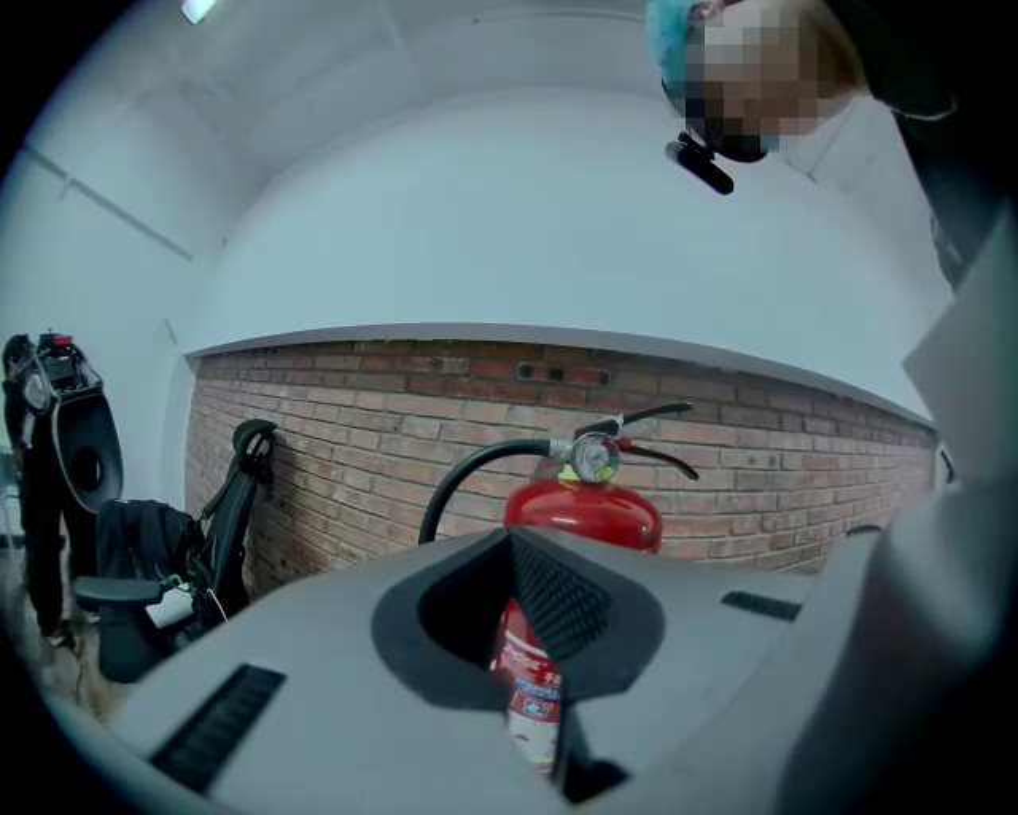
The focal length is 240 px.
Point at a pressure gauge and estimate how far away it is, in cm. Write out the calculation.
Location: (595, 459)
Edge pixels: (594, 433), (594, 483)
Span in pixels = 483 - 433 = 50 px
True span ~ 3.6 cm
Distance from the camera = focal length * true span / span in pixels = 240 * 3.6 / 50 = 17.3 cm
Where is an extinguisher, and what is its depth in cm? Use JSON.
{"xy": [570, 494], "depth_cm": 16.3}
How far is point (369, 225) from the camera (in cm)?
61.4
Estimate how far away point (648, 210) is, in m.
0.478
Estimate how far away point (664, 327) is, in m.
0.425
